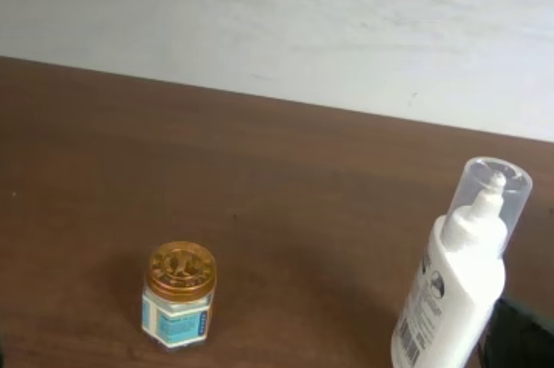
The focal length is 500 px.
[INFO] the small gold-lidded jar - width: 0.038 metres
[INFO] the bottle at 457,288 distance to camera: 0.231 metres
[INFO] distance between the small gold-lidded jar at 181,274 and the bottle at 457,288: 0.140 metres
